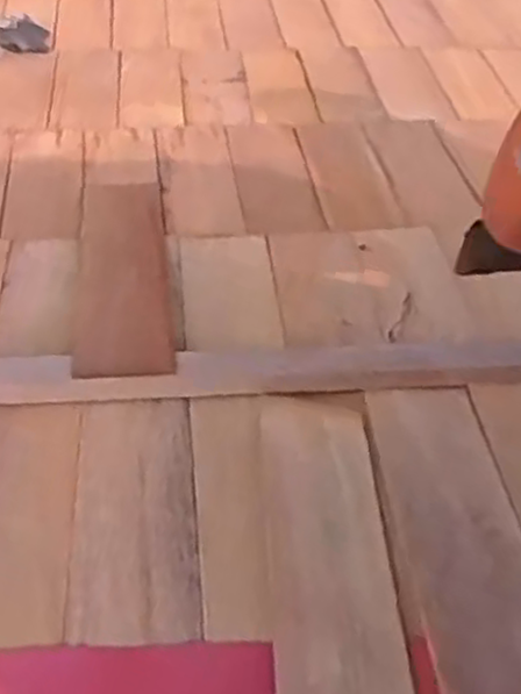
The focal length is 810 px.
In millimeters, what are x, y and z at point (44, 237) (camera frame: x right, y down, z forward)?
(-207, -105, 754)

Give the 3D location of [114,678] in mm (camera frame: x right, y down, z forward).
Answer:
(-84, 184, 483)

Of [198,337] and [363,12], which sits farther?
[363,12]

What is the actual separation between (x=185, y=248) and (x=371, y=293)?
173 millimetres

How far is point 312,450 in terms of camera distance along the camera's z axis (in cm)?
58.7

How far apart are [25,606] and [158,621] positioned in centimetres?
8.1

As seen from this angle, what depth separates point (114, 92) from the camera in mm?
967

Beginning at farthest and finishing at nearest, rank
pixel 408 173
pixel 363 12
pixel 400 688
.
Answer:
pixel 363 12 → pixel 408 173 → pixel 400 688

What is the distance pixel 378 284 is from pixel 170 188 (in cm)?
24.1

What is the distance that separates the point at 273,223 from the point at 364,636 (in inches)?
16.03

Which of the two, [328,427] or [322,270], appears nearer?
[328,427]

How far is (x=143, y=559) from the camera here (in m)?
0.533

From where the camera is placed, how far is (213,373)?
62.2 centimetres

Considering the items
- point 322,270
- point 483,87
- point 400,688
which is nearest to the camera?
point 400,688

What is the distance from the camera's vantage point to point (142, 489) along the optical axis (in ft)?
1.853

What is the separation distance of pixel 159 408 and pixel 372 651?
0.715ft

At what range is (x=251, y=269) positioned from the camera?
2.418 feet

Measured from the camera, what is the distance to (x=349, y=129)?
3.048 ft

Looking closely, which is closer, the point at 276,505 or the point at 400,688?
the point at 400,688

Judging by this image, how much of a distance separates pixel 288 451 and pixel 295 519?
0.050 metres

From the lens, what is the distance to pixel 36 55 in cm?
99.3

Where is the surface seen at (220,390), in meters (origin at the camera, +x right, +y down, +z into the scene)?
(-0.031, 0.030, 0.621)

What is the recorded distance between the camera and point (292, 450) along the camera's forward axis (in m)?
0.586
